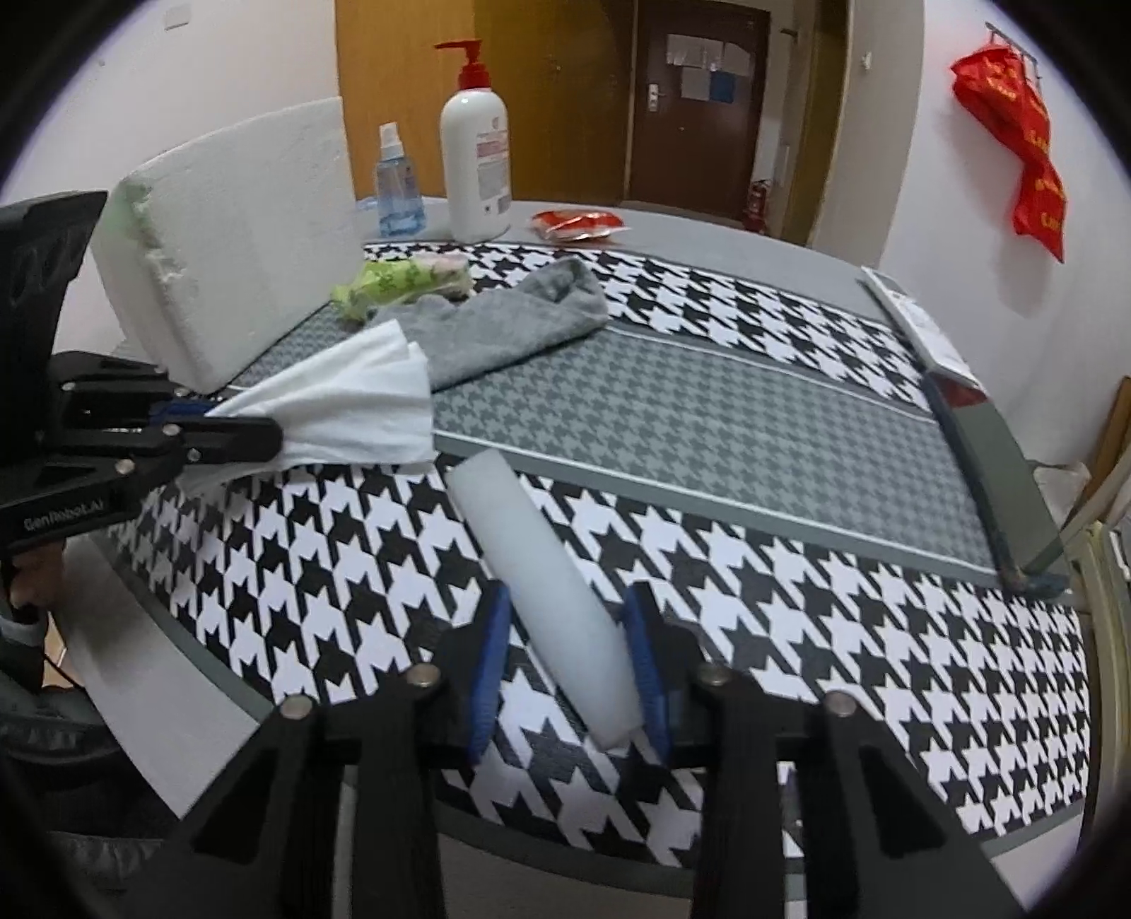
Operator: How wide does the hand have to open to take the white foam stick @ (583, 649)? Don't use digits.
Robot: Two centimetres
